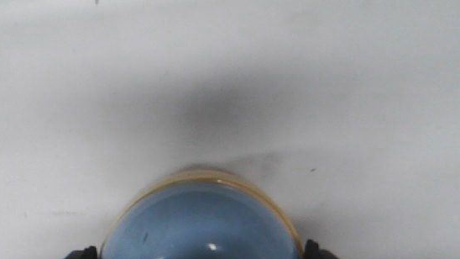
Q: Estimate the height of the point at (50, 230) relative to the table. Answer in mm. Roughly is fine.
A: 0 mm
